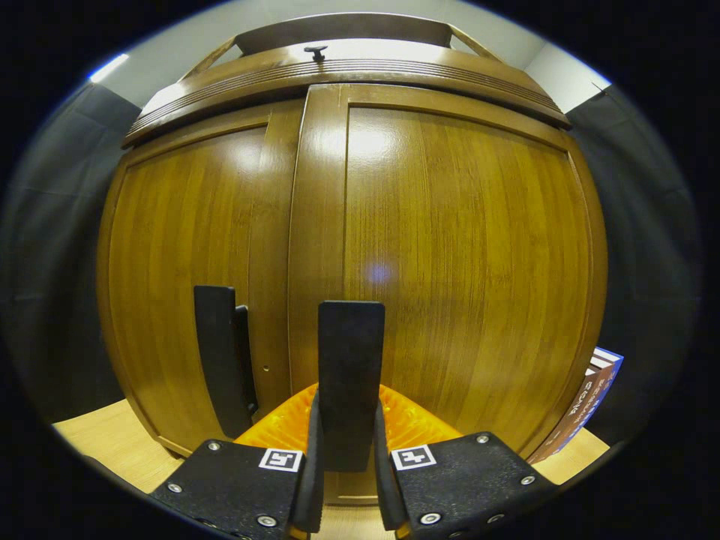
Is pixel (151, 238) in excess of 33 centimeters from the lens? no
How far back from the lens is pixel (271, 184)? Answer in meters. ~0.161 meters
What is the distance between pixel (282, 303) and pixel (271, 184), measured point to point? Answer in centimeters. ~10.1 centimeters
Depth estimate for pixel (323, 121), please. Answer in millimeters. ~156 millimeters
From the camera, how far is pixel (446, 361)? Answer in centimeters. ~15.2 centimeters
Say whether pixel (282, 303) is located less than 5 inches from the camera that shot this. no
